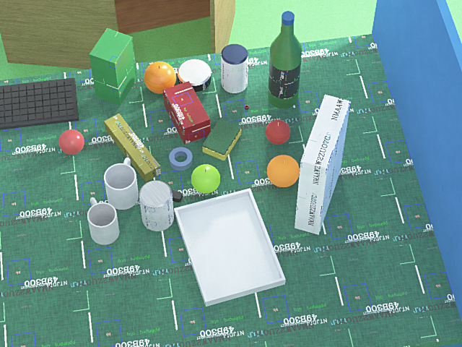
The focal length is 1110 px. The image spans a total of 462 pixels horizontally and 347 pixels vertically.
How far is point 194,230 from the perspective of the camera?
2579mm

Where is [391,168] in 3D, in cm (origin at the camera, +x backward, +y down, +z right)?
(-268.0, -1.3, 38.6)

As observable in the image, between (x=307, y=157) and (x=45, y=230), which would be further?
(x=45, y=230)

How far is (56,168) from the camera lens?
8.790 ft

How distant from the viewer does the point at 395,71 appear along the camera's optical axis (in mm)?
2732

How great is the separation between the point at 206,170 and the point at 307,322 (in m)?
0.428

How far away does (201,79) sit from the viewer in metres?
2.787

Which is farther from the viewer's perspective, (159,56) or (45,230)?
(159,56)

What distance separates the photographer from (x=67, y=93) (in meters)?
2.784

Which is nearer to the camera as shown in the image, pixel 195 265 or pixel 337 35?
pixel 195 265

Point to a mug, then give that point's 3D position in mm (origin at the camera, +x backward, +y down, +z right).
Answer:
(102,223), at (-2588, 115, -298)

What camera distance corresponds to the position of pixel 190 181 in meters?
2.657

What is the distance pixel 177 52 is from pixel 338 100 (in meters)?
1.512

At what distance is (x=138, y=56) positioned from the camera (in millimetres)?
3864

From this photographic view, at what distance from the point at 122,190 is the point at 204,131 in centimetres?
28.4

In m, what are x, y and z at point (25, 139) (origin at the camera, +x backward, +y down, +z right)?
(-2.726, -0.082, -0.503)

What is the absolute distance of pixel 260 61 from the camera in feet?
9.395

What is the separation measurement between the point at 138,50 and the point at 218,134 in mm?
1260

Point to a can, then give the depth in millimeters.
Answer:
(234, 68), 2718 millimeters
